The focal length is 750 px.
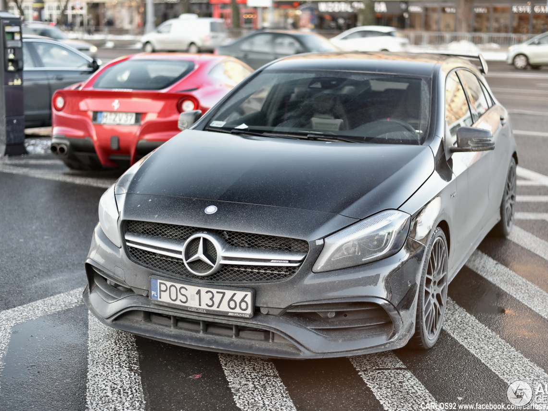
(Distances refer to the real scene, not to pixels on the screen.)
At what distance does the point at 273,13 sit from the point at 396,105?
52302 millimetres

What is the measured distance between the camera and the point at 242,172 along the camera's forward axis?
398 cm

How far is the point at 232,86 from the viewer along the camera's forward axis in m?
8.61

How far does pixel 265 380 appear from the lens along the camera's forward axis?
3633 mm

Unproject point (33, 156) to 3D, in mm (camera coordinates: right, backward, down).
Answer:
(-3194, -9893, -655)

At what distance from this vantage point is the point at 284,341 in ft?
11.3

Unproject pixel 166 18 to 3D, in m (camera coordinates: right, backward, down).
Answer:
(-9.00, -62.53, -15.67)

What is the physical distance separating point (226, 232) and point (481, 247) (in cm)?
326

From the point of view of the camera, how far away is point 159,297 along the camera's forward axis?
3.55 m

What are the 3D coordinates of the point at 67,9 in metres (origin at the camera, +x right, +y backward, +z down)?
(-18.70, -67.37, -17.68)

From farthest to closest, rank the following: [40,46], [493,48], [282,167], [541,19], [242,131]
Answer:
[541,19], [493,48], [40,46], [242,131], [282,167]

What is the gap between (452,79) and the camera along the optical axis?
517cm

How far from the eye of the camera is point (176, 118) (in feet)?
24.9

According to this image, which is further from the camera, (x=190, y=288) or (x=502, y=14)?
(x=502, y=14)

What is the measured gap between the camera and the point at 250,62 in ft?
66.6

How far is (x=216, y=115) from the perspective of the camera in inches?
199

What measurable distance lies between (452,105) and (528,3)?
46926 millimetres

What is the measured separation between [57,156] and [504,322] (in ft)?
18.0

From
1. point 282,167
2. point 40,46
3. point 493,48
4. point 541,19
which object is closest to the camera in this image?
point 282,167

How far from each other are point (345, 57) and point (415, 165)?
163 centimetres

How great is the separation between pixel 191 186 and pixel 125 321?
762mm

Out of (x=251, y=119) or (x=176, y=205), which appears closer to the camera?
(x=176, y=205)

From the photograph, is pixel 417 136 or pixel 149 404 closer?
pixel 149 404
